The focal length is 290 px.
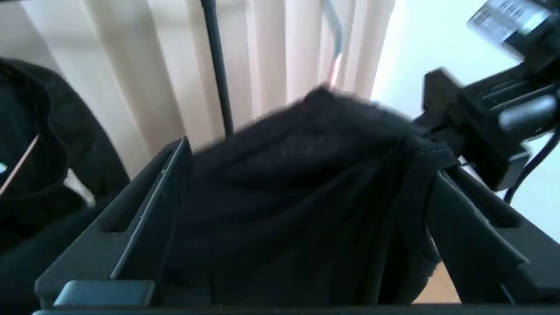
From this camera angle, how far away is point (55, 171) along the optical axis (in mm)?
387

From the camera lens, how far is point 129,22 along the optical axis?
59.6 cm

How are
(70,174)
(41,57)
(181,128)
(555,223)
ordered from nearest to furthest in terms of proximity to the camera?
(70,174), (41,57), (181,128), (555,223)

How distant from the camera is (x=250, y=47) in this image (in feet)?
2.594

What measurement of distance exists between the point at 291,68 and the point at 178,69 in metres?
0.349

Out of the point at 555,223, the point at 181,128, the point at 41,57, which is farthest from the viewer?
the point at 555,223

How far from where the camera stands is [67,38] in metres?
0.560

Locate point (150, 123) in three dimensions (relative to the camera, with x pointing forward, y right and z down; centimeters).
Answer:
(74.1, -33.0, -8.9)

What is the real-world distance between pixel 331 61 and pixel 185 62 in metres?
0.491

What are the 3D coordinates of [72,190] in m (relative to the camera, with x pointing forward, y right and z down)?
(0.404, -0.292, 0.046)

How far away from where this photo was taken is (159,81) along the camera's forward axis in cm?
68.9

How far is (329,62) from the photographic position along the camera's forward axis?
37.66 inches

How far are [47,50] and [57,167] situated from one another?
0.311 metres

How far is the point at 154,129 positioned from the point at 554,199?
4.689ft

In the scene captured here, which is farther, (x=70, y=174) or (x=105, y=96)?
(x=105, y=96)

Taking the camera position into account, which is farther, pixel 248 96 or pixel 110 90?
pixel 248 96

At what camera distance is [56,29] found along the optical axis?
54.6 cm

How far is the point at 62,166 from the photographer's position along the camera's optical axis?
0.383 m

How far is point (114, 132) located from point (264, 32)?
47.3cm

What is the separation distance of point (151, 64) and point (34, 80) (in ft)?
0.925

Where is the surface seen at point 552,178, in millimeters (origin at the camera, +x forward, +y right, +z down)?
(1037, 1018, 78)

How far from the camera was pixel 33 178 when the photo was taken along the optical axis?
39.4 cm
